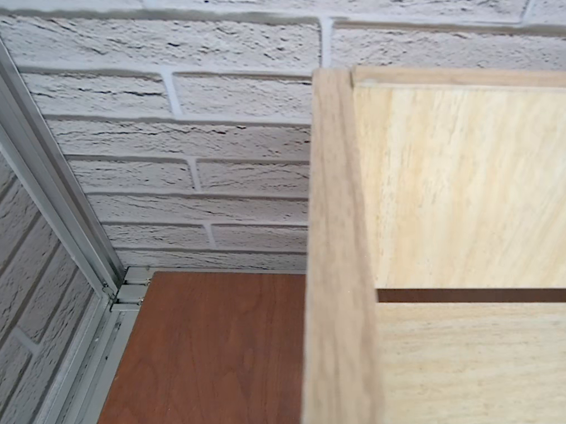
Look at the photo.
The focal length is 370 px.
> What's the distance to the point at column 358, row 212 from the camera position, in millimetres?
approximately 80 mm
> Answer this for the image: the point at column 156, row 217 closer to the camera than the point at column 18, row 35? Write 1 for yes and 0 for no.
0
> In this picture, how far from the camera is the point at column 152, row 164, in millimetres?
approximately 449 mm
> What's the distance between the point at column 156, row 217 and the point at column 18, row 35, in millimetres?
approximately 207 mm
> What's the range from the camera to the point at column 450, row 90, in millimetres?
approximately 105 mm
